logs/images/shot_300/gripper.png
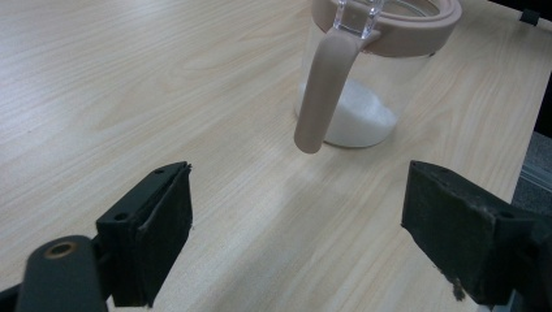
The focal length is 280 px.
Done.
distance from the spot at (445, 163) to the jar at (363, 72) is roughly 10.3 cm
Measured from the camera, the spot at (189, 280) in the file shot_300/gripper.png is 13.9 cm away.
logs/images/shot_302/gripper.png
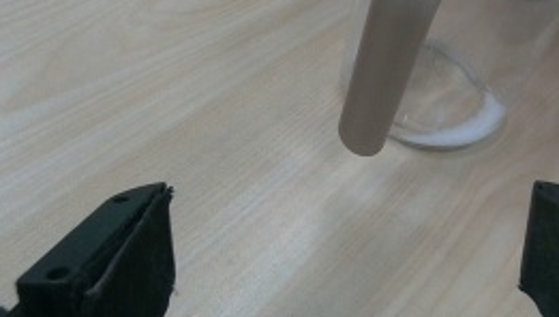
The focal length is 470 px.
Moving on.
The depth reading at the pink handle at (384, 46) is 12.9 cm.
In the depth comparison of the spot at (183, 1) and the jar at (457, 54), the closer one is the jar at (457, 54).
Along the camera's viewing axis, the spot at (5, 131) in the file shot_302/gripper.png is 18.9 cm out.
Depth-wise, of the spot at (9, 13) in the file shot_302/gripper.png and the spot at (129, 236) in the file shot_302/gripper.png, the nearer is the spot at (129, 236) in the file shot_302/gripper.png.
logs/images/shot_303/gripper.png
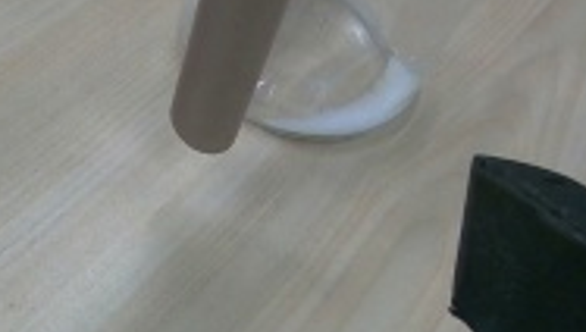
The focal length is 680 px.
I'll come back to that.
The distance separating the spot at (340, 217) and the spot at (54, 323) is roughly 8.2 cm.
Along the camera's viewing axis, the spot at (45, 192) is 17.0 cm out.
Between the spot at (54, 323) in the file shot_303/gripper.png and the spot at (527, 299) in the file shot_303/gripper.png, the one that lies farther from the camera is the spot at (54, 323) in the file shot_303/gripper.png.
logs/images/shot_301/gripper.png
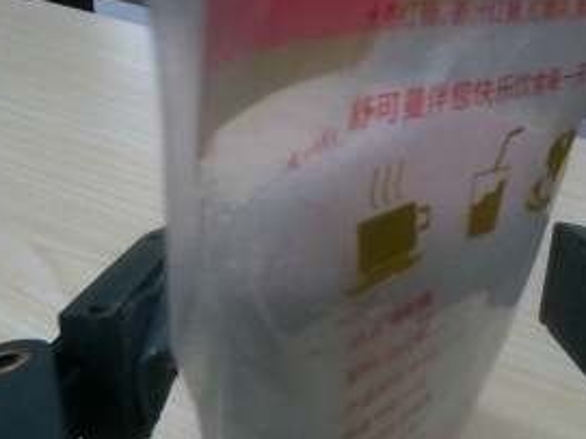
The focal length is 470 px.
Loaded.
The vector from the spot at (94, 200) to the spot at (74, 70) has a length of 21.6 cm.
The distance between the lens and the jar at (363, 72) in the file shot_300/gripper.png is 15.7 cm.
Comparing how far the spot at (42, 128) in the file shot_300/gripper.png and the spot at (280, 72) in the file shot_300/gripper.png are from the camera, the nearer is the spot at (42, 128) in the file shot_300/gripper.png.
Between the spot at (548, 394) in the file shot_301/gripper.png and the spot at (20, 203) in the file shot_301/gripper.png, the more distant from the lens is the spot at (20, 203) in the file shot_301/gripper.png.
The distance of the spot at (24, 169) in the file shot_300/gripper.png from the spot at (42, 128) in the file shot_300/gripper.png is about 3.4 cm.
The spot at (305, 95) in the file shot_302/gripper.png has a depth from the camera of 21.2 cm.
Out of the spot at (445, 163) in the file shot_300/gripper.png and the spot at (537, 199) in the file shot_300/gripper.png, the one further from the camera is the spot at (537, 199) in the file shot_300/gripper.png.
